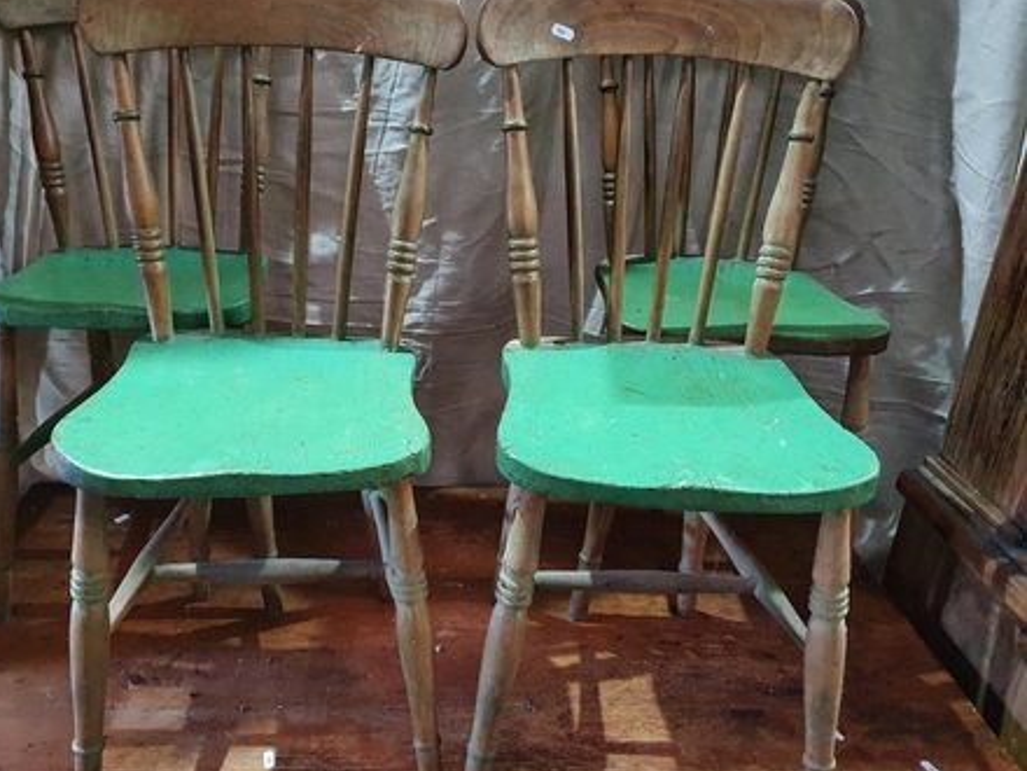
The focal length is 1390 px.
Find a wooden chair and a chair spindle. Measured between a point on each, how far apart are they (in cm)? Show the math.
Wooden chair: pixel (262, 372), depth ≈ 151.9 cm
Chair spindle: pixel (253, 171), depth ≈ 156.8 cm
Difference in the image plane ≈ 22.7 cm
Depth difference = 156.8 - 151.9 = 4.9 cm
Straight-line distance = √(difference in the image plane² + depth difference²) = √(22.7² + 4.9²) = 23.2 cm
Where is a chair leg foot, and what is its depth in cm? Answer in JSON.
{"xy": [414, 641], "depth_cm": 144.7}
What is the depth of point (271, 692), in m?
1.704
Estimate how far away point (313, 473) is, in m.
1.319
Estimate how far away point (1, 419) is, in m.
1.733
